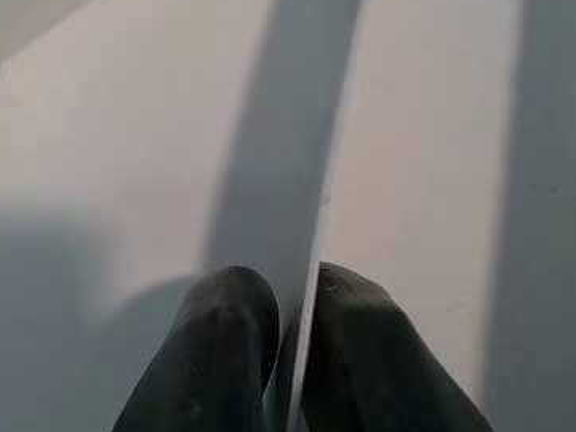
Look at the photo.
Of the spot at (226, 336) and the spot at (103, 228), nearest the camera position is the spot at (226, 336).
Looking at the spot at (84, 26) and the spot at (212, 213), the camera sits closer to the spot at (212, 213).
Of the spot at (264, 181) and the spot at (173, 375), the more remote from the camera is the spot at (264, 181).
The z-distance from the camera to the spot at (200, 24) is 15.1 cm.
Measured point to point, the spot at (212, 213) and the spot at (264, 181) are 1.3 cm apart.
